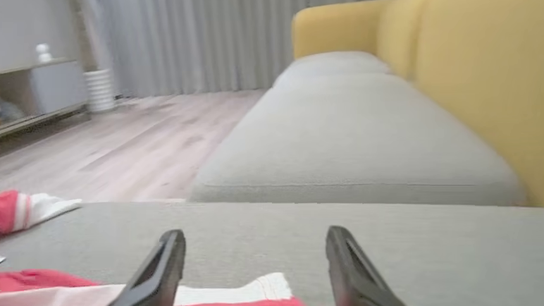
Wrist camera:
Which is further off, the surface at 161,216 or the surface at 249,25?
the surface at 249,25
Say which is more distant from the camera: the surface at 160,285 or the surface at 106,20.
the surface at 106,20
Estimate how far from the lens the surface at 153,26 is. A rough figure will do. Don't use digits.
three hundred eighty-four centimetres
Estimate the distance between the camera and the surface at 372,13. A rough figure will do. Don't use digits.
two hundred sixty-four centimetres
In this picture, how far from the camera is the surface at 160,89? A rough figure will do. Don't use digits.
four hundred two centimetres
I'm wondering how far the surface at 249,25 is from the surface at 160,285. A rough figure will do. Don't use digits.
three hundred eighty-five centimetres
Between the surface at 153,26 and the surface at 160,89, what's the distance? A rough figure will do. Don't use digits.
sixty-four centimetres
